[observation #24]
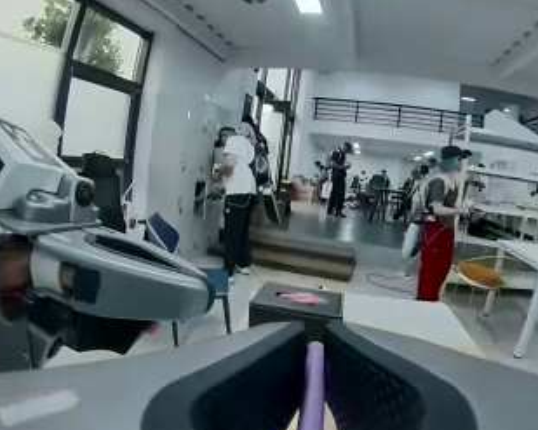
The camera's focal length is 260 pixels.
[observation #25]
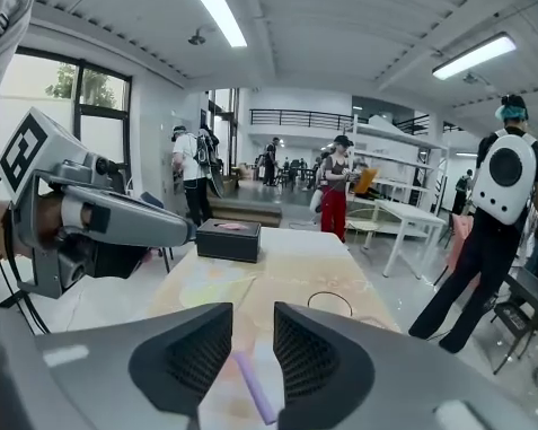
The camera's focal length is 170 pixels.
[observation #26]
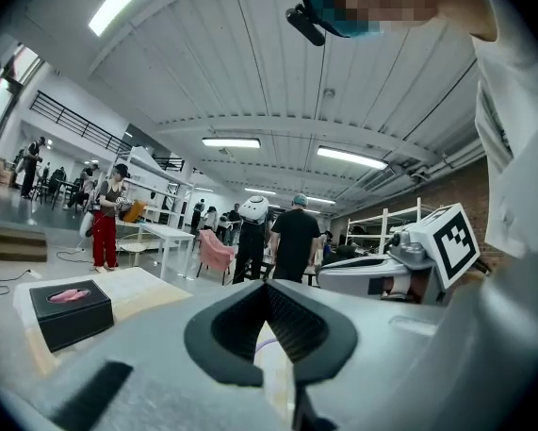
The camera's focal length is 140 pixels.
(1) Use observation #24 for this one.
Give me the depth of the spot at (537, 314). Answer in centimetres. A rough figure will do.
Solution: roughly 117cm
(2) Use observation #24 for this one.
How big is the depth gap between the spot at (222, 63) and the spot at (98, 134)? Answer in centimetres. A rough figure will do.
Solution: roughly 102cm
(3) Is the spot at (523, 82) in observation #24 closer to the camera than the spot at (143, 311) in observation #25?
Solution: no
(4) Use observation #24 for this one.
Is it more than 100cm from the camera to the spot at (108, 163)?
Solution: yes
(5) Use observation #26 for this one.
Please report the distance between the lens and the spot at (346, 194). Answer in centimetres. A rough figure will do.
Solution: roughly 452cm
